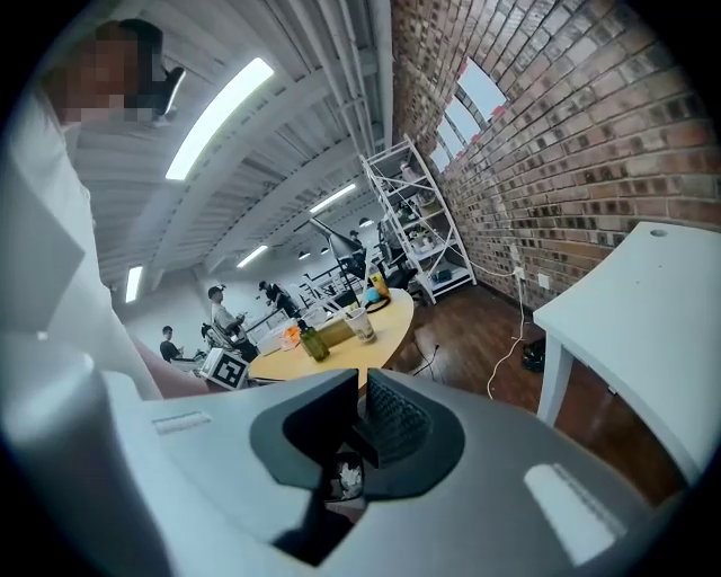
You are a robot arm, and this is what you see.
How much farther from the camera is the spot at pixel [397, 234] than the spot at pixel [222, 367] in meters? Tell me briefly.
1.98 meters, approximately.

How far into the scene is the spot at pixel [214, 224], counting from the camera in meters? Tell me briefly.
Somewhere near 2.85 meters.

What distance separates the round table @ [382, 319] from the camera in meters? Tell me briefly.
Estimated at 0.63 meters.

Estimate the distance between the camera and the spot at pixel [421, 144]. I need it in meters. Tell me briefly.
The spot at pixel [421, 144] sits about 1.45 meters away.

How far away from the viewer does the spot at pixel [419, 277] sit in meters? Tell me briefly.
Somewhere near 2.28 meters.

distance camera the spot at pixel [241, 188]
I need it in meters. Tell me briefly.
2.46 meters from the camera.

